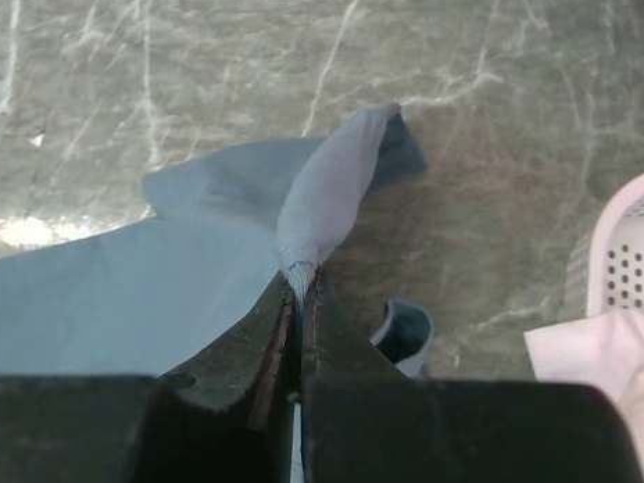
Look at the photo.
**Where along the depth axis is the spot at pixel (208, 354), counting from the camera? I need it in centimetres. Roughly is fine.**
approximately 9 cm

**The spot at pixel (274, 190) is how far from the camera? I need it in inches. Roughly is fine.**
approximately 16 in

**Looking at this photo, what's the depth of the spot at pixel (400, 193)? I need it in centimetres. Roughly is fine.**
approximately 43 cm

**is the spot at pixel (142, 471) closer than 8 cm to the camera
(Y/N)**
Y

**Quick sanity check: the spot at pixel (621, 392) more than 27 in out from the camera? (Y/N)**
N

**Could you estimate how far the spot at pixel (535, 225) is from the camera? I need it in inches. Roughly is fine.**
approximately 17 in

